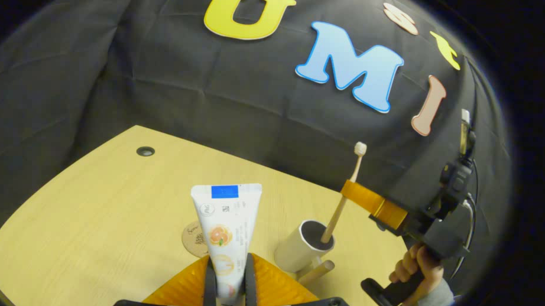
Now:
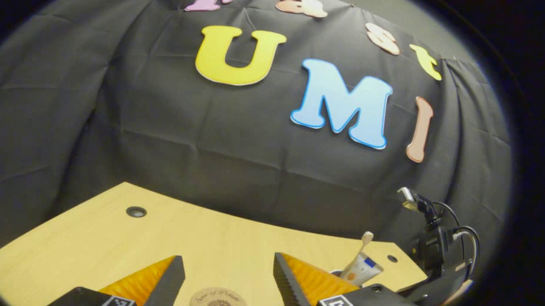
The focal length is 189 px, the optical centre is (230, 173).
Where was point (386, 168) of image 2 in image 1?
[388, 132]
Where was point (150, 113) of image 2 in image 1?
[160, 64]
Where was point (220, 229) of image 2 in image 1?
[220, 168]
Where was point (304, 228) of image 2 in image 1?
[301, 176]
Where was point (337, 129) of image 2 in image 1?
[340, 86]
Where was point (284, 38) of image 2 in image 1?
[293, 1]
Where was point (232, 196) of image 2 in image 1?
[235, 140]
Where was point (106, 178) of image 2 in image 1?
[119, 122]
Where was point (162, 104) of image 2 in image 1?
[171, 55]
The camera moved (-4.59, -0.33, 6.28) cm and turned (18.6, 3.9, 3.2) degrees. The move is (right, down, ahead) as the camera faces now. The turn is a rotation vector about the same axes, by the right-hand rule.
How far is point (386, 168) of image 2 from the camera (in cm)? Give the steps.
In image 1: (388, 132)
Lens distortion: too large to triangulate
Depth ≈ 64.2 cm
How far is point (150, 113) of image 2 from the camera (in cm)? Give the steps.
In image 1: (160, 64)
Lens distortion: too large to triangulate
Depth ≈ 75.7 cm
